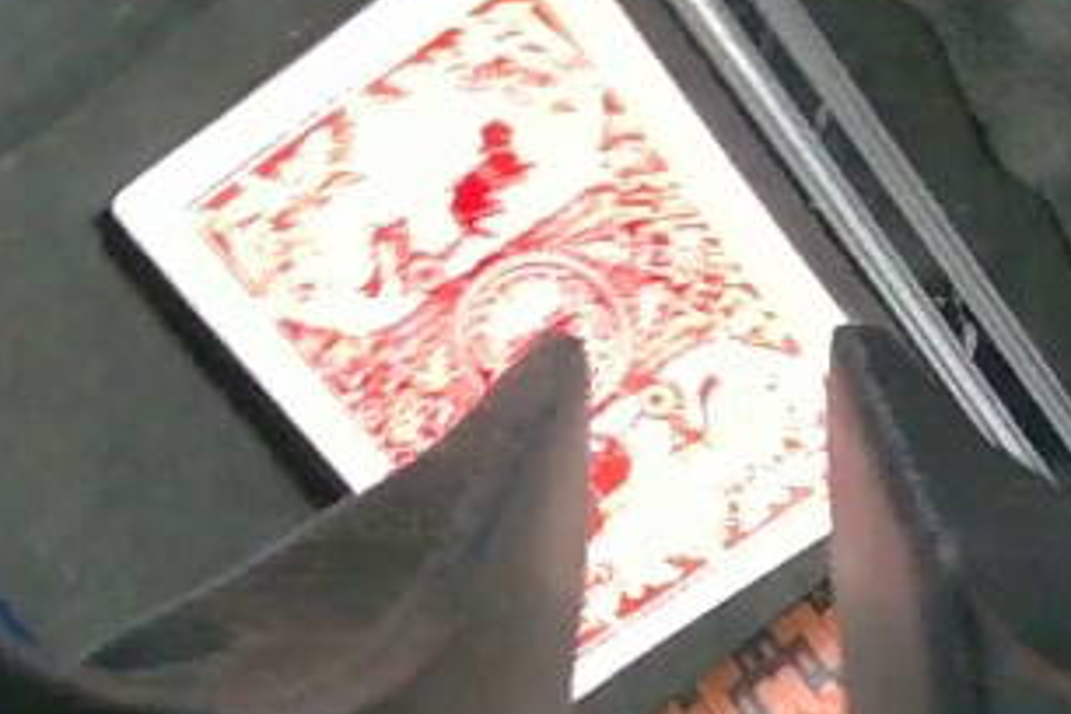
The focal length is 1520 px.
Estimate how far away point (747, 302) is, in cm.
19.4
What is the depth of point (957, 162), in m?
0.21
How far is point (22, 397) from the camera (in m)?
0.19
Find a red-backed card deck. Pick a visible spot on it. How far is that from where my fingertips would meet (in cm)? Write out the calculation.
Where the fingertips would meet: at (707, 353), depth: about 14.9 cm
Red-backed card deck: at (470, 187), depth: about 18.9 cm
Forward = object depth - fingertip depth = 18.9 - 14.9 = 4.0 cm
Right of the fingertips: about -3.0 cm
Down from the fingertips: about -1.6 cm
Straight-line distance = sqrt(forward^2 + right^2 + down^2) = sqrt(4.0^2 + (-3.0)^2 + (-1.6)^2) = 5.2 cm
